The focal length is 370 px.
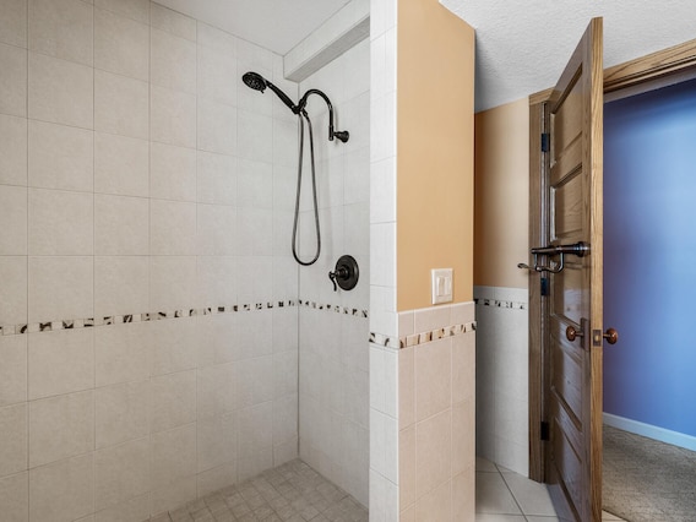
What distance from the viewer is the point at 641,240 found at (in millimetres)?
2481

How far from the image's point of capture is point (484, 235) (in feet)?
7.30

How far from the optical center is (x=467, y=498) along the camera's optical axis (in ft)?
5.06

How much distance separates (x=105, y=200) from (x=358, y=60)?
1.35 metres

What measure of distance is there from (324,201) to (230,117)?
2.15 feet

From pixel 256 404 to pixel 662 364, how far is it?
260cm

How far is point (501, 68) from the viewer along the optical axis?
177 centimetres

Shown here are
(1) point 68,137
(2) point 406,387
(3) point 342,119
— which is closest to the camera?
(2) point 406,387

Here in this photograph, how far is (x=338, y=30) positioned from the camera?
180 centimetres

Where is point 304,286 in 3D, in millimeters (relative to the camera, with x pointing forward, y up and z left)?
(2228, -151, 260)

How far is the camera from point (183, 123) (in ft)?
5.92

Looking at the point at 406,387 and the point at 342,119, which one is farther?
the point at 342,119

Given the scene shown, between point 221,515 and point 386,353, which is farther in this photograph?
point 221,515

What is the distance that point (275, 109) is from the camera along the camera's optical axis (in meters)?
2.12

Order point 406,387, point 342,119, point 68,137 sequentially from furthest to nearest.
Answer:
point 342,119
point 68,137
point 406,387

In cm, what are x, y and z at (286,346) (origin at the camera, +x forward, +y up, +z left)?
(221, -50, 37)

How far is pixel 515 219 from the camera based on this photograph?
6.85ft

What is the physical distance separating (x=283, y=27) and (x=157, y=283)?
142 cm

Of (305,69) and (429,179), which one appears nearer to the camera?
(429,179)

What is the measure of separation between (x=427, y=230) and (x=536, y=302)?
101 centimetres

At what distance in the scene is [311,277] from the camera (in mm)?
2175

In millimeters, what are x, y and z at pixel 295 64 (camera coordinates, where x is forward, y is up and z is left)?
(2076, 1097, 290)

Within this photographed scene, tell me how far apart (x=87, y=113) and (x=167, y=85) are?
0.38 metres
